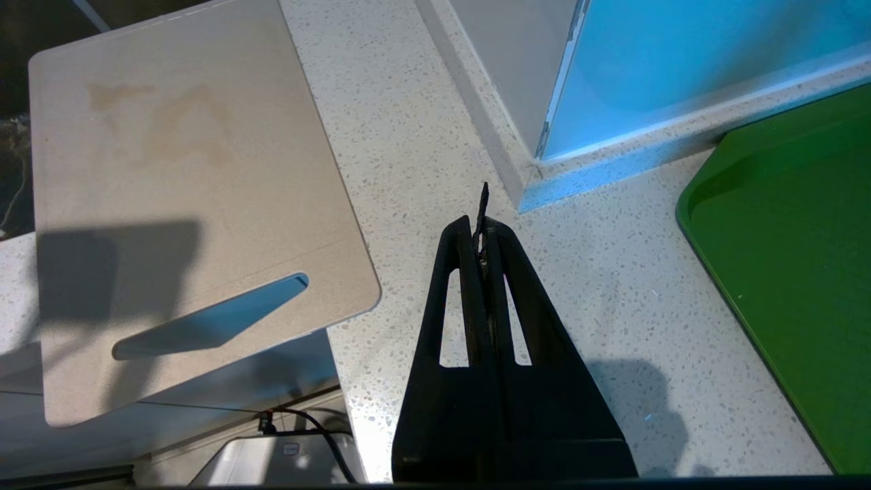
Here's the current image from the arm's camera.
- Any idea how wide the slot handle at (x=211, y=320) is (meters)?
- Something like 0.031 meters.
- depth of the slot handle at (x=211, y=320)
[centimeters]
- The camera is 33.3 centimeters from the slot handle at (x=211, y=320).
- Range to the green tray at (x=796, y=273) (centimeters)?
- Roughly 33.1 centimeters from the viewpoint.
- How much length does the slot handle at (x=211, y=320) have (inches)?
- 5.4 inches end to end.
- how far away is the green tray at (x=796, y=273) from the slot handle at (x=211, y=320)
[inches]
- roughly 17.6 inches
